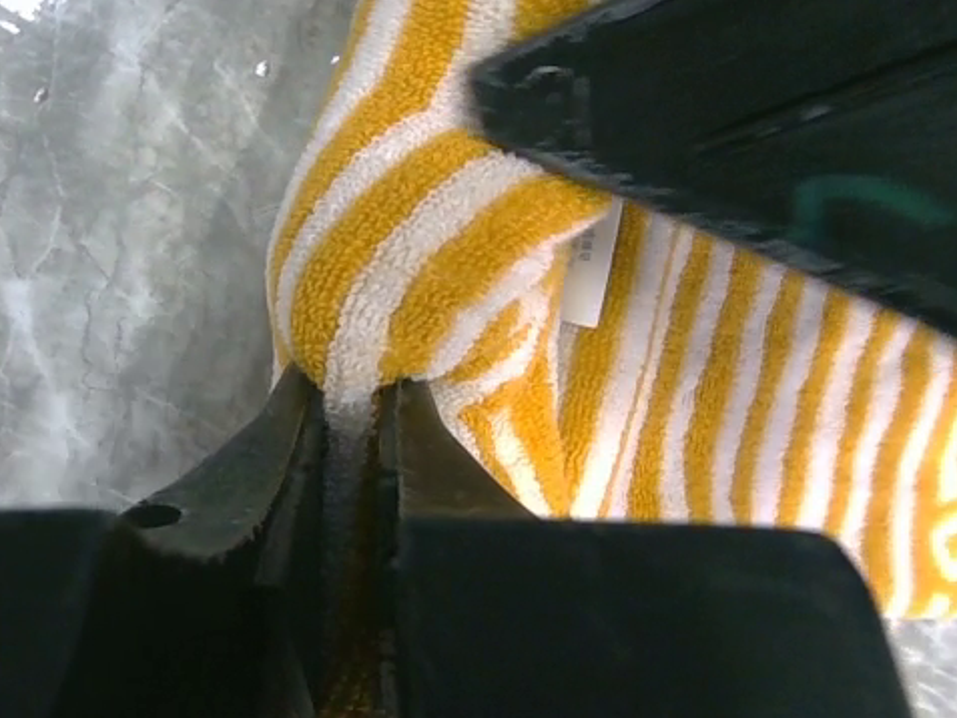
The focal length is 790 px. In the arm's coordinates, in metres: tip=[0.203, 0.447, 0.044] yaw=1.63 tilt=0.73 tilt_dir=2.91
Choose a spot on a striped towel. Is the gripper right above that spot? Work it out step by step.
Striped towel: at (735, 392)
Going straight down, the gripper lands at: (330, 328)
Error right in the image ≈ 0.095 m
Error up in the image ≈ -0.017 m
Image right, in the arm's axes = (cos(yaw), sin(yaw)) = (cos(1.63), sin(1.63)) = (-0.059, 0.998)
Image up, in the arm's axes = (-sin(yaw), cos(yaw)) = (-0.998, -0.059)
Move = error right × image right + error up × image up = 0.095 × (-0.059, 0.998) + (-0.017) × (-0.998, -0.059) = (0.011, 0.096) m
Target = tip + move = (0.203, 0.447) + (0.011, 0.096) = (0.214, 0.543) m
Distance to move = √(0.011² + 0.096²) = 0.097 m
Lined up (within 0.02 m)? 0.097 ≥ 0.02, so no
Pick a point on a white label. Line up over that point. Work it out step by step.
White label: at (592, 261)
Going straight down, the gripper lands at: (330, 328)
Error right in the image ≈ 0.053 m
Error up in the image ≈ 0.017 m
Image right, in the arm's axes = (cos(yaw), sin(yaw)) = (cos(1.63), sin(1.63)) = (-0.059, 0.998)
Image up, in the arm's axes = (-sin(yaw), cos(yaw)) = (-0.998, -0.059)
Move = error right × image right + error up × image up = 0.053 × (-0.059, 0.998) + 0.017 × (-0.998, -0.059) = (-0.020, 0.052) m
Target = tip + move = (0.203, 0.447) + (-0.020, 0.052) = (0.183, 0.499) m
Distance to move = √((-0.020)² + 0.052²) = 0.056 m
Lined up already (within 0.02 m)? 0.056 ≥ 0.02, so no
